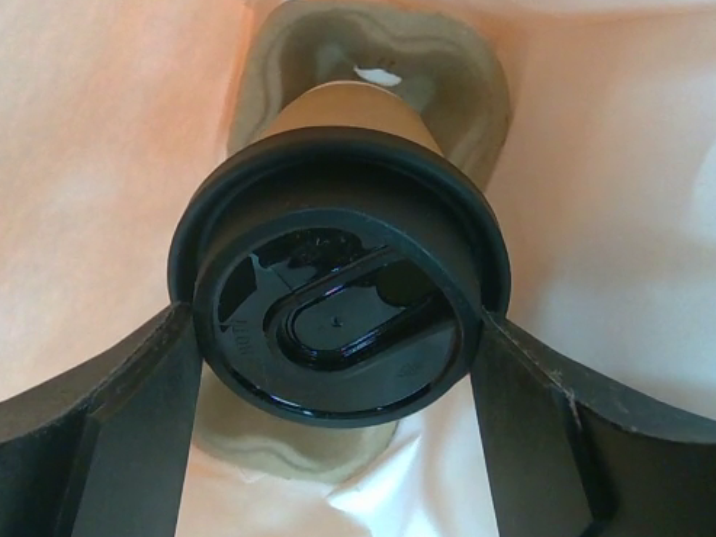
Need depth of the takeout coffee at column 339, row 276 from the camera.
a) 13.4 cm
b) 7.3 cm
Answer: a
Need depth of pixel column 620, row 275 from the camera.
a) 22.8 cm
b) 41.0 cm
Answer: a
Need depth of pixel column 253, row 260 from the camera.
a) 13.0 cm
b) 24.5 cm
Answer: a
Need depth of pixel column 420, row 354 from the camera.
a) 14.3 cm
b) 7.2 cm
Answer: a
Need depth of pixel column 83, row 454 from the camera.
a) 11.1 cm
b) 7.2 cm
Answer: b
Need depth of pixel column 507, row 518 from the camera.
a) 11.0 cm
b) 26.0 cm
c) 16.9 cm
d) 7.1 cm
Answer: a
